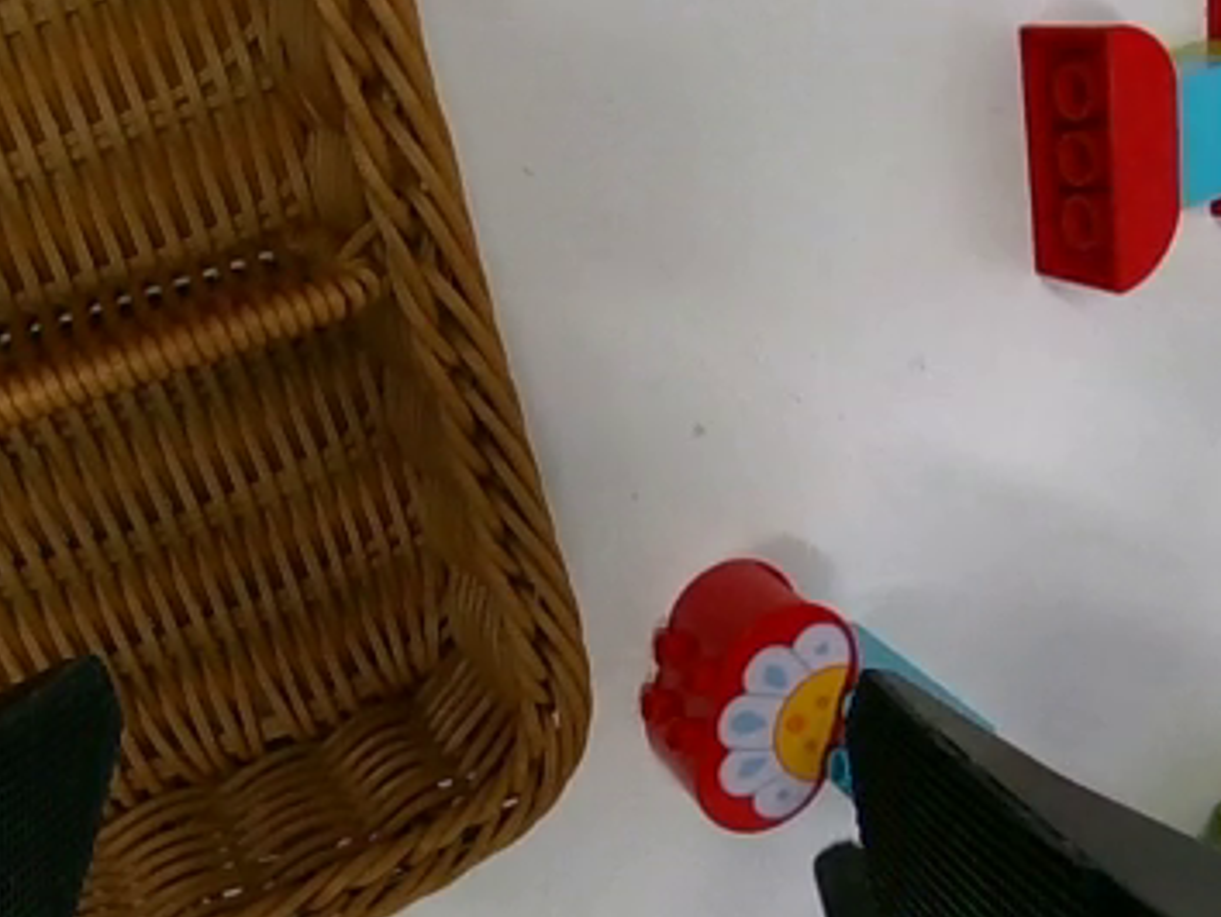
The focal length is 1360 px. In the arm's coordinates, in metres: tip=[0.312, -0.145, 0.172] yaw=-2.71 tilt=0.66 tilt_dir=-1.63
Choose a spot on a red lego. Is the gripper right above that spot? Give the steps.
Red lego: at (1098, 77)
Going straight down, the gripper lands at: (258, 398)
Error right in the image ≈ 0.191 m
Error up in the image ≈ 0.067 m
Image right, in the arm's axes = (cos(yaw), sin(yaw)) = (cos(-2.71), sin(-2.71)) = (-0.908, -0.418)
Image up, in the arm's axes = (-sin(yaw), cos(yaw)) = (0.418, -0.908)
Move = error right × image right + error up × image up = 0.191 × (-0.908, -0.418) + 0.067 × (0.418, -0.908) = (-0.145, -0.141) m
Goal = tip + move = (0.312, -0.145) + (-0.145, -0.141) = (0.167, -0.286) m
Distance to move = √((-0.145)² + (-0.141)²) = 0.202 m
Lined up (within 0.02 m)? 0.202 ≥ 0.02, so no
